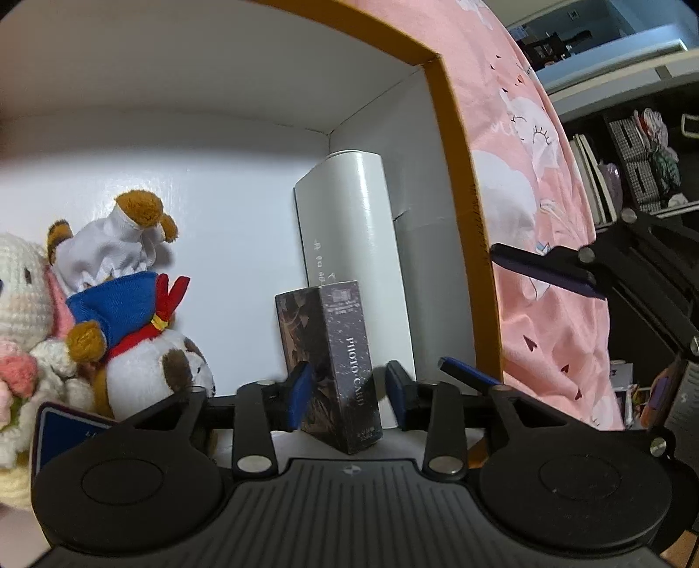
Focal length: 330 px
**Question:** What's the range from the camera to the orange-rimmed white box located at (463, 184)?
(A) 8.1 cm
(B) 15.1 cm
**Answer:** (B) 15.1 cm

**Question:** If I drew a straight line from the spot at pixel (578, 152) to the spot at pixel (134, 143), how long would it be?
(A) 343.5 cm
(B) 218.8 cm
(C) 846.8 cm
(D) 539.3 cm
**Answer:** (B) 218.8 cm

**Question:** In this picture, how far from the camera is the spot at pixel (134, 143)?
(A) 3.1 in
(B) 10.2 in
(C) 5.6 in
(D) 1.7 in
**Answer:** (C) 5.6 in

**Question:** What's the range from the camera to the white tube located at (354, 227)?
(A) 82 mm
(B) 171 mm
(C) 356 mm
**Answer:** (B) 171 mm

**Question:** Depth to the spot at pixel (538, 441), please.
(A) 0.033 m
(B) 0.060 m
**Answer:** (B) 0.060 m

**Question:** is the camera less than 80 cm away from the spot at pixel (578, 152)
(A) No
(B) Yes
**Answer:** (A) No

